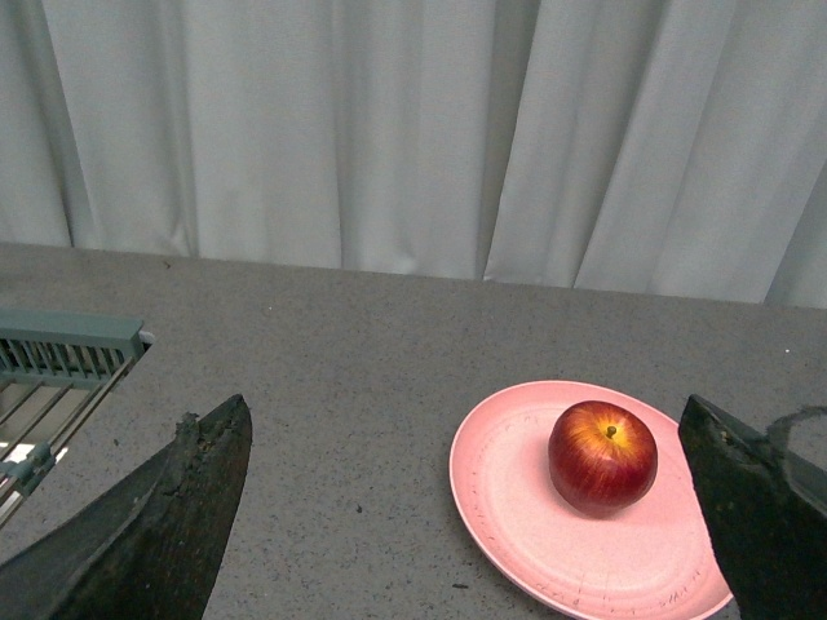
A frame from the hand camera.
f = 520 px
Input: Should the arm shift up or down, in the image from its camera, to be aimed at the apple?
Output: down
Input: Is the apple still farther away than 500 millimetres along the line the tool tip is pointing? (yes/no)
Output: no
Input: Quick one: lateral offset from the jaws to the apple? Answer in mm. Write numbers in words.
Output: one hundred twenty-eight millimetres right
